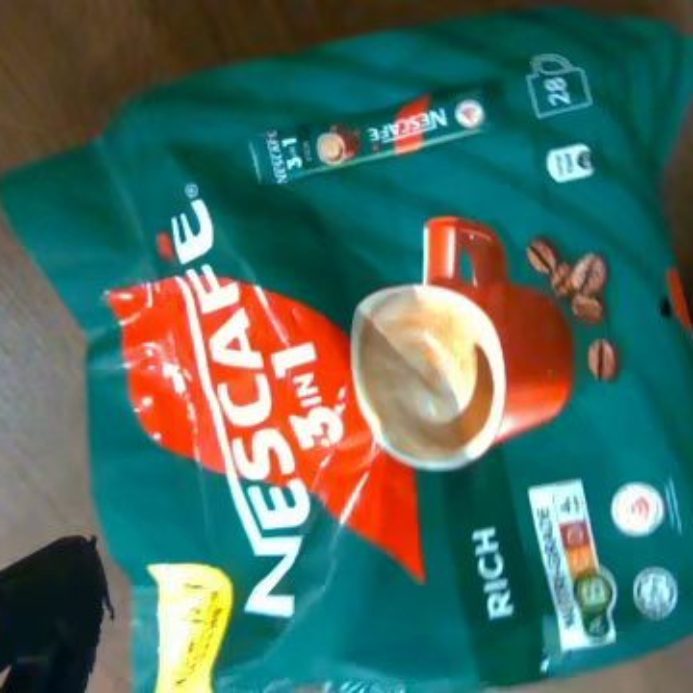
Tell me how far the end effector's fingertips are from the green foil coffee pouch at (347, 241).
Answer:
Roughly 112 mm
